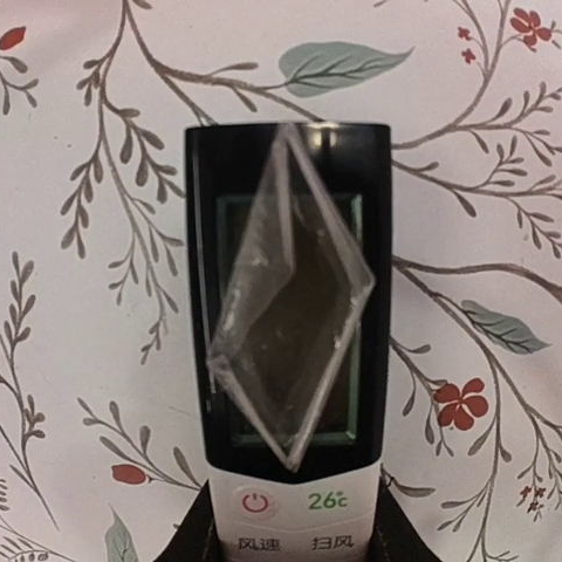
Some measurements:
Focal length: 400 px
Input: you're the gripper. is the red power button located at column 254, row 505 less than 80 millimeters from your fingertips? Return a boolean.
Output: true
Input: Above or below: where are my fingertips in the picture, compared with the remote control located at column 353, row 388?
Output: The fingertips appear below the remote control located at column 353, row 388 in the picture.
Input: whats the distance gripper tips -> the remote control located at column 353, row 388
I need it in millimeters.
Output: Looks like 54 millimeters.
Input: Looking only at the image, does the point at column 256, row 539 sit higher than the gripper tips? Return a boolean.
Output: False.
